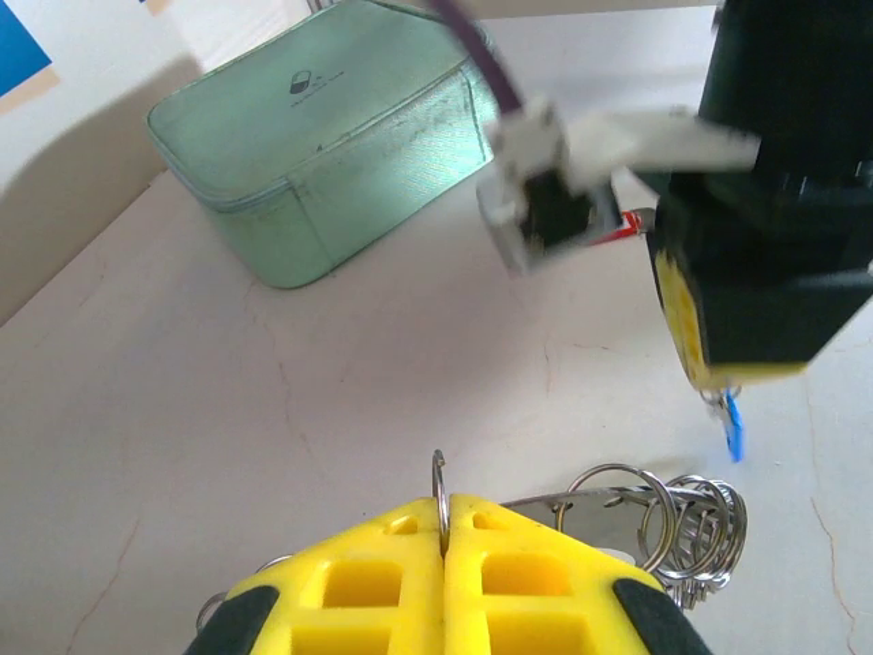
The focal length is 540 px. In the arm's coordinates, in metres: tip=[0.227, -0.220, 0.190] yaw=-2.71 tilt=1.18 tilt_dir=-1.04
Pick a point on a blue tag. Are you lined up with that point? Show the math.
Blue tag: at (734, 433)
Going straight down, the gripper lands: below the image
Error right in the image ≈ 0.103 m
Error up in the image ≈ 0.097 m
Image right, in the arm's axes = (cos(yaw), sin(yaw)) = (cos(-2.71), sin(-2.71)) = (-0.908, -0.418)
Image up, in the arm's axes = (-sin(yaw), cos(yaw)) = (0.418, -0.908)
Move = error right × image right + error up × image up = 0.103 × (-0.908, -0.418) + 0.097 × (0.418, -0.908) = (-0.053, -0.131) m
Goal = tip + move = (0.227, -0.220) + (-0.053, -0.131) = (0.174, -0.351) m
Length of the move = √((-0.053)² + (-0.131)²) = 0.141 m
Lined up (within 0.02 m)? 0.141 ≥ 0.02, so no
